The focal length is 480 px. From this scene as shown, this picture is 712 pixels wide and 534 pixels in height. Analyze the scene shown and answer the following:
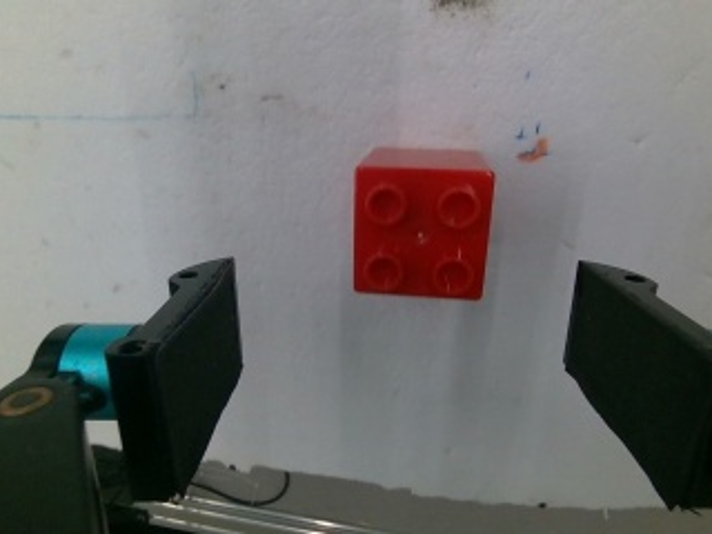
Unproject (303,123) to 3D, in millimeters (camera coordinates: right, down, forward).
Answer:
(-16, -44, 147)

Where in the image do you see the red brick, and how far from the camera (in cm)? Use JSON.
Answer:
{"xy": [423, 223], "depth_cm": 11.1}

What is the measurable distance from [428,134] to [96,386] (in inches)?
4.26

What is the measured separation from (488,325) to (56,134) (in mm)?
157

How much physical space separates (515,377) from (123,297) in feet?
0.468

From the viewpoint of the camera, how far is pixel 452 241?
112 millimetres

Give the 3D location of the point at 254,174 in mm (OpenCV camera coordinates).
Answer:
(-32, -30, 155)

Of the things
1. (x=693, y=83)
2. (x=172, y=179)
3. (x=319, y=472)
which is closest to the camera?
(x=693, y=83)

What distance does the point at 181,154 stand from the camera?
15.6 centimetres

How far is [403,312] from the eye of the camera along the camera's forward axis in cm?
16.3

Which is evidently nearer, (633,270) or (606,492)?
(633,270)

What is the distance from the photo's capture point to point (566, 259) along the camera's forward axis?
0.149 meters

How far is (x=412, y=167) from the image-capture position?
4.24 inches

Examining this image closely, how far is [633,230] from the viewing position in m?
0.144

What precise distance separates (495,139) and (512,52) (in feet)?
0.077

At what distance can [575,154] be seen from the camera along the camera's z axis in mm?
139

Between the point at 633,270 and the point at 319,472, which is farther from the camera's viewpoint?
the point at 319,472

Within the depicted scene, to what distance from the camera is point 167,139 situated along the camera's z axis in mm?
155
